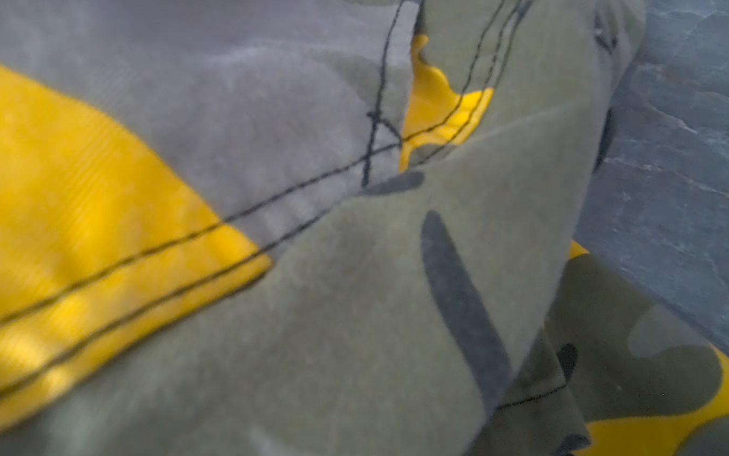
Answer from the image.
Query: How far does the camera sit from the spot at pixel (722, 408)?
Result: Its depth is about 0.138 m.
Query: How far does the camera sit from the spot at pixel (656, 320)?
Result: Its depth is about 0.154 m.
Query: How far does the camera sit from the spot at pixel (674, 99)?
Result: Its depth is about 0.190 m.
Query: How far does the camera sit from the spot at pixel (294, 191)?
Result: Its depth is about 0.062 m.
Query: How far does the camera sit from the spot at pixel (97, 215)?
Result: Its depth is about 0.046 m.
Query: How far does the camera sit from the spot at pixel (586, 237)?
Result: Its depth is about 0.178 m.
